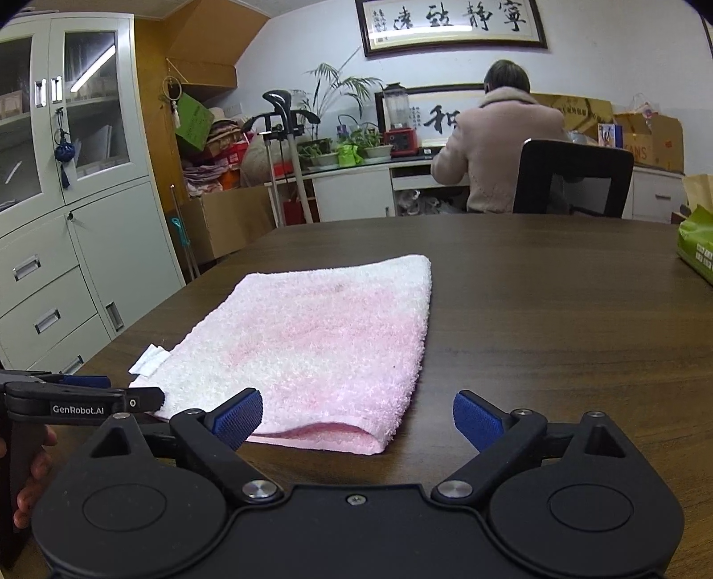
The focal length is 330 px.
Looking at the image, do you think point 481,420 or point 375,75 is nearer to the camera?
point 481,420

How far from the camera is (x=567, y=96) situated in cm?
140.3

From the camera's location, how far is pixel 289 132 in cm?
130.7

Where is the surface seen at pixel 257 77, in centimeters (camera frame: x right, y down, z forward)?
(-71.5, -166.5, 184.3)

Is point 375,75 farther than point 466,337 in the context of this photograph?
Yes

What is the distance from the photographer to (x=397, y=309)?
296mm

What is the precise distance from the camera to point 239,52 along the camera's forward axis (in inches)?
68.09

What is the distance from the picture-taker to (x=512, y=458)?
66mm

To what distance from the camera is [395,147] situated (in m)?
1.652

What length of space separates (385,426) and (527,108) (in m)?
1.109

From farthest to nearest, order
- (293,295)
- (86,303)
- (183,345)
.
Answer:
(86,303) > (293,295) > (183,345)

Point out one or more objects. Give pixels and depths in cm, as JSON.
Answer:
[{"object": "towel", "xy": [312, 343], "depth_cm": 26.9}, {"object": "person", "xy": [499, 147], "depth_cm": 89.4}, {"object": "black chair", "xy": [575, 178], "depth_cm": 73.5}]

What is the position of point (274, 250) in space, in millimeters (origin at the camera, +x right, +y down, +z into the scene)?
(-150, -113, 570)

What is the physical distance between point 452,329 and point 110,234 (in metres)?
1.130

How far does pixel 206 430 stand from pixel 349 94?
2155 mm

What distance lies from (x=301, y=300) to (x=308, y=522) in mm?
303

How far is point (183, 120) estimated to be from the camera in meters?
1.532

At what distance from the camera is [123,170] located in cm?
87.8
